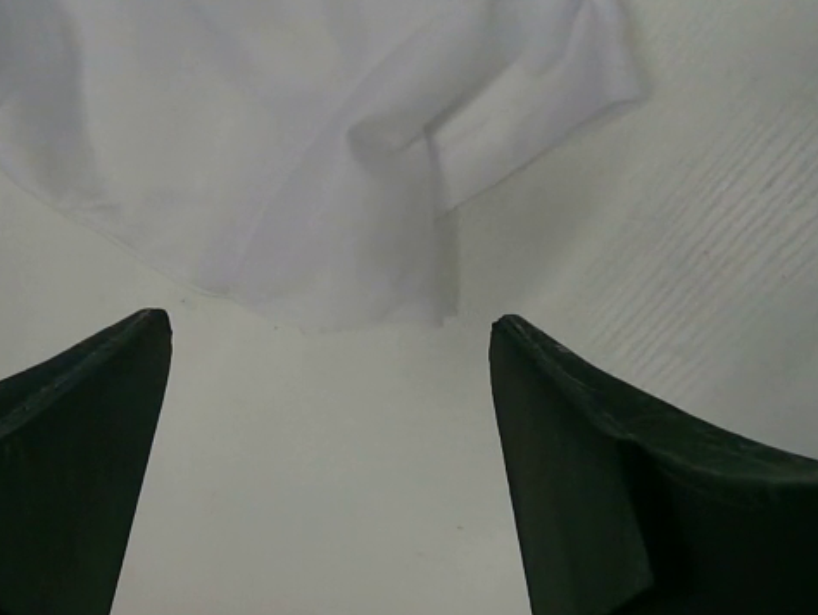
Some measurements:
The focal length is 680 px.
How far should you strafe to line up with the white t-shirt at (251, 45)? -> About 30 mm to the left, I think.
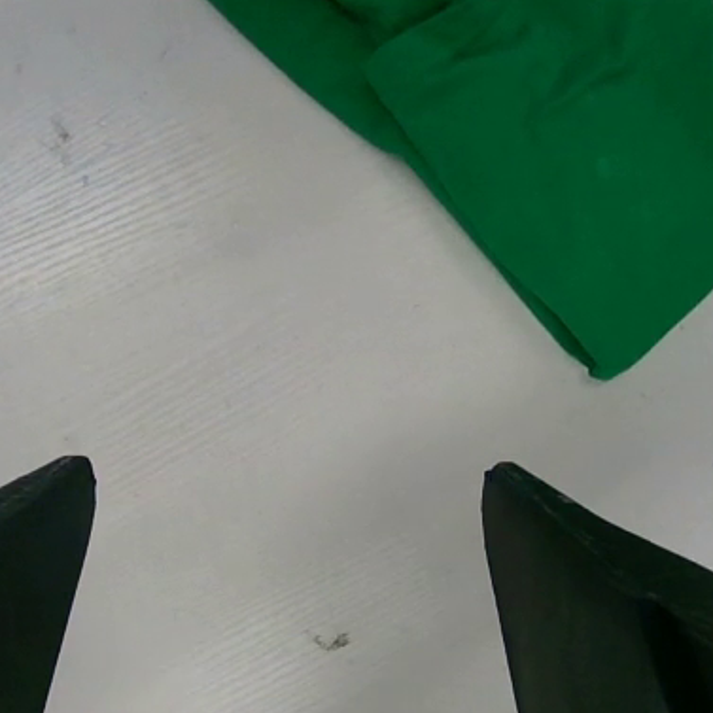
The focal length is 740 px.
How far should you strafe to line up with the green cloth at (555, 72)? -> About 117 mm to the right, I think.
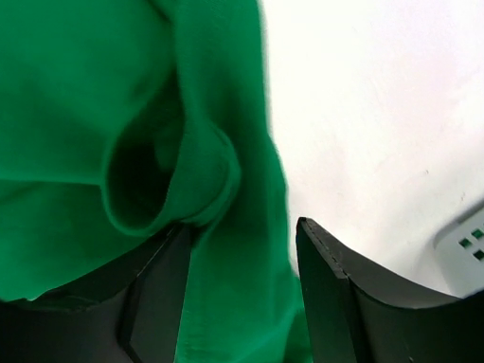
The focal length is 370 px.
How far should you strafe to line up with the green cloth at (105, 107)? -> About 46 mm to the left, I think.
